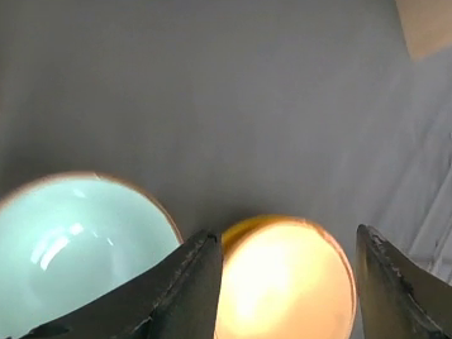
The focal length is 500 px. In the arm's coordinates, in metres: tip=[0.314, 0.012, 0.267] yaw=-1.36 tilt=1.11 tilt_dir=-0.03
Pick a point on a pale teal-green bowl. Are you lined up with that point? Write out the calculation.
Pale teal-green bowl: at (72, 235)
Going straight down, the gripper lands at: (147, 255)
Offset right in the picture ≈ -0.054 m
Offset up in the picture ≈ 0.012 m
Picture right, in the arm's axes = (cos(yaw), sin(yaw)) = (cos(-1.36), sin(-1.36)) = (0.209, -0.978)
Picture up, in the arm's axes = (-sin(yaw), cos(yaw)) = (0.978, 0.209)
Move = offset right × picture right + offset up × picture up = -0.054 × (0.209, -0.978) + 0.012 × (0.978, 0.209) = (0.000, 0.055) m
New position = tip + move = (0.314, 0.012) + (0.000, 0.055) = (0.314, 0.067) m
Distance to move = √(0.000² + 0.055²) = 0.055 m
Lined up (within 0.02 m)? 0.055 ≥ 0.02, so no
